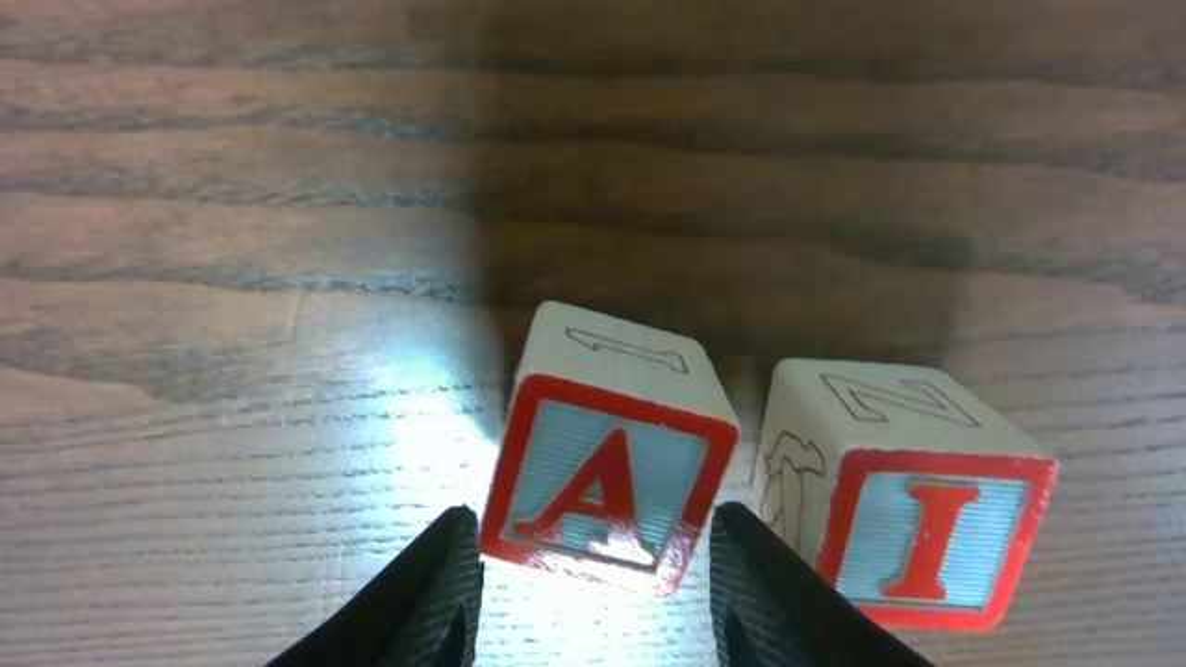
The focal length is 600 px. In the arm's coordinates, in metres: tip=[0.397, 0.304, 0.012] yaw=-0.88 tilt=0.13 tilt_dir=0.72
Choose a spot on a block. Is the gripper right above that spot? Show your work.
Block: pixel (619, 438)
Where the gripper would land: (586, 551)
Offset right in the picture ~ 0.005 m
Offset up in the picture ~ 0.025 m
Picture right, in the arm's axes = (cos(yaw), sin(yaw)) = (cos(-0.88), sin(-0.88)) = (0.637, -0.771)
Picture up, in the arm's axes = (-sin(yaw), cos(yaw)) = (0.771, 0.637)
Move = offset right * picture right + offset up * picture up = 0.005 * (0.637, -0.771) + 0.025 * (0.771, 0.637) = (0.022, 0.012) m
Target = tip + move = (0.397, 0.304) + (0.022, 0.012) = (0.419, 0.316) m
Distance to move = sqrt(0.022**2 + 0.012**2) = 0.025 m
Lined up (within 0.02 m)? 0.025 >= 0.02, so no
